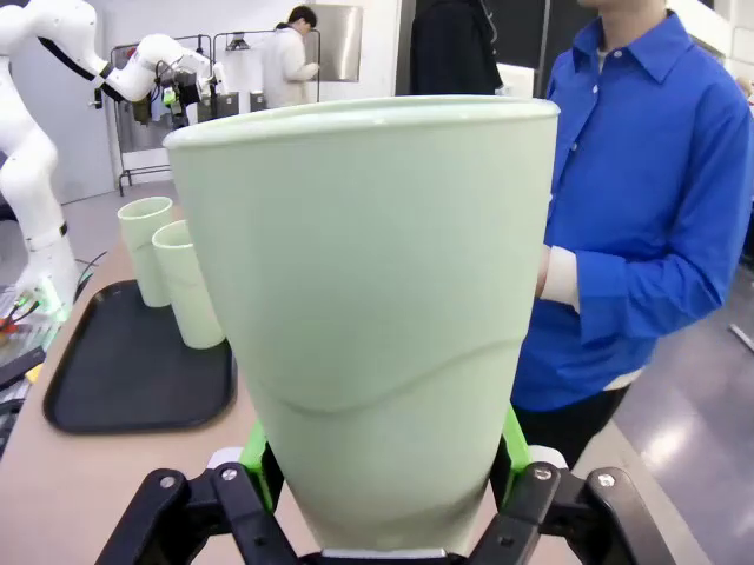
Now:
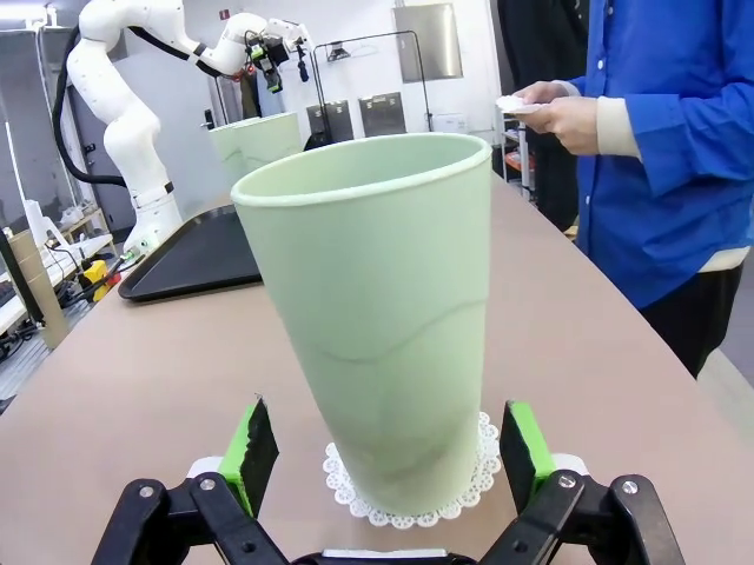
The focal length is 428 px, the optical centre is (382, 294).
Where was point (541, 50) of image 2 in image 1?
[447, 80]
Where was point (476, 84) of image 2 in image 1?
[370, 90]
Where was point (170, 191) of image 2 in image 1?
[64, 233]
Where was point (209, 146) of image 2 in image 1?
[93, 127]
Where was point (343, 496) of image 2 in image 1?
out of view
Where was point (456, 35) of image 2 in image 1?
[359, 39]
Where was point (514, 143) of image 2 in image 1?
hidden
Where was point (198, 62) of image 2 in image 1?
[103, 85]
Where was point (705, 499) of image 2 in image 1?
out of view
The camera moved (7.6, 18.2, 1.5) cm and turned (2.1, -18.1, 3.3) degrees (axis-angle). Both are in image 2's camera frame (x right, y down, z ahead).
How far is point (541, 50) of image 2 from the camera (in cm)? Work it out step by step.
Match in image 1: (447, 80)
Lens distortion: too large to triangulate
Depth by eye ≈ 184.0 cm
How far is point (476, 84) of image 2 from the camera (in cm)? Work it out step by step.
Match in image 1: (370, 90)
Lens distortion: too large to triangulate
Depth by eye ≈ 391.5 cm
